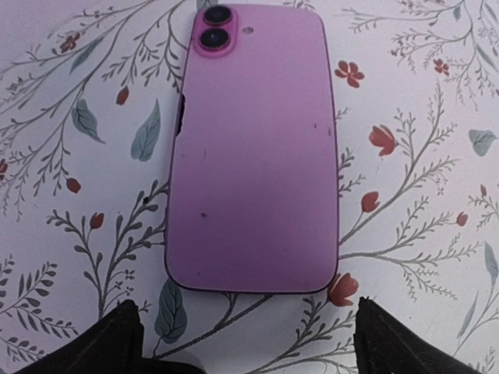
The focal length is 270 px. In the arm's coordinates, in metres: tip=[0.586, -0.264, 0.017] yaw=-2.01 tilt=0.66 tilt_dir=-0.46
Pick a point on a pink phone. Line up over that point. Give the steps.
Pink phone: at (253, 202)
Spot straight below the gripper: (247, 310)
Offset right in the picture ≈ 0.003 m
Offset up in the picture ≈ 0.046 m
Picture right, in the arm's axes = (cos(yaw), sin(yaw)) = (cos(-2.01), sin(-2.01)) = (-0.425, -0.905)
Picture up, in the arm's axes = (-sin(yaw), cos(yaw)) = (0.905, -0.425)
Move = offset right × picture right + offset up × picture up = 0.003 × (-0.425, -0.905) + 0.046 × (0.905, -0.425) = (0.040, -0.022) m
Goal = tip + move = (0.586, -0.264) + (0.040, -0.022) = (0.626, -0.286) m
Distance to move = √(0.040² + (-0.022)²) = 0.046 m
Lined up before moving (within 0.02 m)? 0.046 ≥ 0.02, so no
